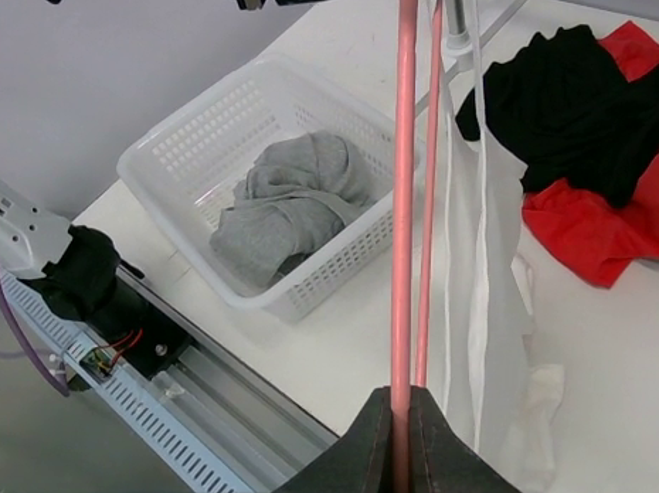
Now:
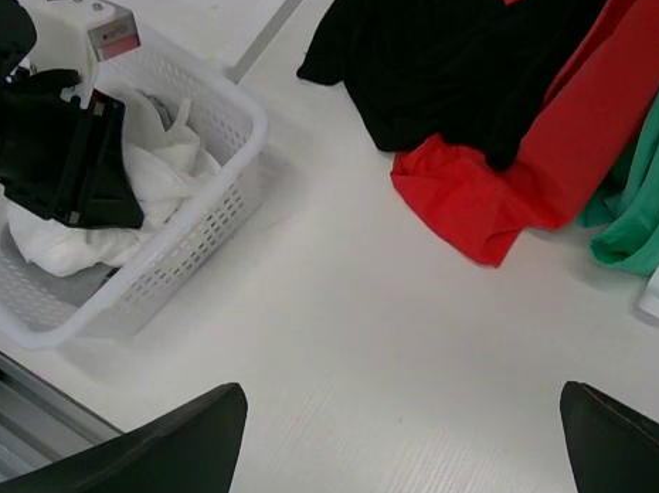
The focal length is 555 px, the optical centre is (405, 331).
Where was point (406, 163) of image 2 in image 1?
[535, 201]
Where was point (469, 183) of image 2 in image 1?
[589, 218]
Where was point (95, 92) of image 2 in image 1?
moved
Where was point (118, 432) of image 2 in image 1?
[280, 393]
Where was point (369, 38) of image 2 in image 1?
[510, 105]
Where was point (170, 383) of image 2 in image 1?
[325, 359]
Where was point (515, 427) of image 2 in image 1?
[617, 419]
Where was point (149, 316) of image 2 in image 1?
[314, 306]
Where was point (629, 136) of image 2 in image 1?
out of view
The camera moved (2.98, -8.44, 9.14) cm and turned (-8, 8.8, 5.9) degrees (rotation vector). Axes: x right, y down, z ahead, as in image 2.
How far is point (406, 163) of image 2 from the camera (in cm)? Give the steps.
In image 1: (535, 201)
Lens distortion: small
Corrected for the turn = (535, 201) rotated by (8, -8.8, -5.9) degrees = (433, 111)
Disparity in y = 111 − 163 = -52 px
Pixels from centre = 111 − 331 = -220 px
Depth = (focal length × move down − pixels from centre × move ahead) / disparity = (555 × (-8.44) − (-220) × 9.14) / (-52) = (-4684.2 − (-2010.8)) / (-52) = -2673.4 / (-52) = 51.4 cm
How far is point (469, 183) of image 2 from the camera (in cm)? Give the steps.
In image 1: (589, 218)
Lens distortion: small
Corrected for the turn = (589, 218) rotated by (8, -8.8, -5.9) degrees = (487, 126)
Disparity in y = 126 − 183 = -57 px
Pixels from centre = 126 − 331 = -205 px
Depth = (focal length × move down − pixels from centre × move ahead) / disparity = (555 × (-8.44) − (-205) × 9.14) / (-57) = (-4684.2 − (-1873.7)) / (-57) = -2810.5 / (-57) = 49.3 cm
